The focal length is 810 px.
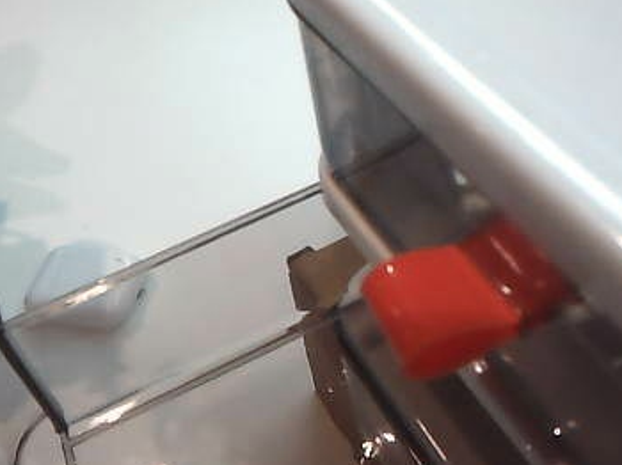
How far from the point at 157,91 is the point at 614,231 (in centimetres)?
46.2

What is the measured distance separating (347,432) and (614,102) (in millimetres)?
258

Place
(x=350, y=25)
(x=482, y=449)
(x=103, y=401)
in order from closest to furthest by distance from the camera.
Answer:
(x=350, y=25), (x=482, y=449), (x=103, y=401)

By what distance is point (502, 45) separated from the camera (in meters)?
0.11

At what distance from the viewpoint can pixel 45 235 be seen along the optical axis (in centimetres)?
44.4

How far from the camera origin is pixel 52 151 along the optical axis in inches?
19.38

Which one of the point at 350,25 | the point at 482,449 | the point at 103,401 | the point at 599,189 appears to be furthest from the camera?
the point at 103,401

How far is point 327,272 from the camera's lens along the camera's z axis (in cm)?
28.0

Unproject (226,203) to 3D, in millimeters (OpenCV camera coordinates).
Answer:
(-46, -16, 442)

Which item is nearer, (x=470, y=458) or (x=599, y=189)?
(x=599, y=189)

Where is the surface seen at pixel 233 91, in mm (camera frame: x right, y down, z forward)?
(-49, -90, 507)

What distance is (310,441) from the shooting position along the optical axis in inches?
13.46

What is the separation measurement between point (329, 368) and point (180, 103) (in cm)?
25.5

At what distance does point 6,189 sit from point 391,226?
1.250ft

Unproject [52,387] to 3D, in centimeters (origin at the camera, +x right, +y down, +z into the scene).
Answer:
(-12.1, 7.3, 37.5)

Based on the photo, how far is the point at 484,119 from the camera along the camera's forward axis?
0.320 ft

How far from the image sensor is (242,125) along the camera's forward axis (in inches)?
19.06

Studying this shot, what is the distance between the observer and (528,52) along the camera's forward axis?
0.343 ft

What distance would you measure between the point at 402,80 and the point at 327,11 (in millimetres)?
19

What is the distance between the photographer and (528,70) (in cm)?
10.2

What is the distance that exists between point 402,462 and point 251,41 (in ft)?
1.30

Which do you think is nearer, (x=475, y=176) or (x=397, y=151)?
(x=475, y=176)

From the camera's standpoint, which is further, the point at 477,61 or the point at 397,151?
the point at 397,151
